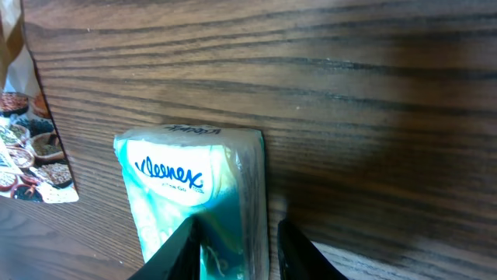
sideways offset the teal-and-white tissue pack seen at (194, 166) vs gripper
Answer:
Left: 0.7 inches.
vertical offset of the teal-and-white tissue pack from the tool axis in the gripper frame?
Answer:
Up: 1.1 inches.
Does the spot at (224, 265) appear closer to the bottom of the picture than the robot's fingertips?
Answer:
Yes.
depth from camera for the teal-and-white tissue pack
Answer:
3.3 inches.
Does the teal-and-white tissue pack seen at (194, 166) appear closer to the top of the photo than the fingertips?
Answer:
Yes.
